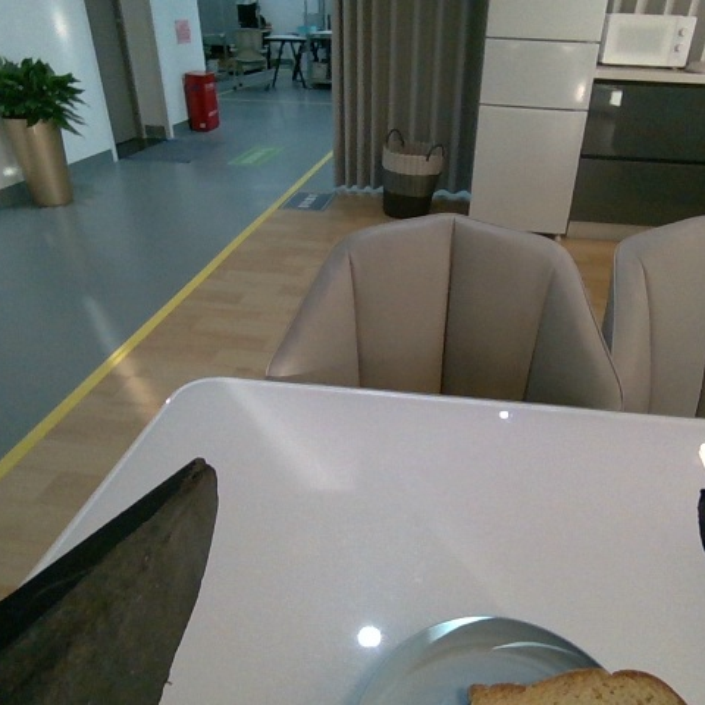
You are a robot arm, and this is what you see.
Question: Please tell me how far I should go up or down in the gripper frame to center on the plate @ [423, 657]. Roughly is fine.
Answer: Down: 13 inches.

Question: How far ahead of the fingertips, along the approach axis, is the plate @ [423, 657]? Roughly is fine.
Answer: Approx. 7 inches.

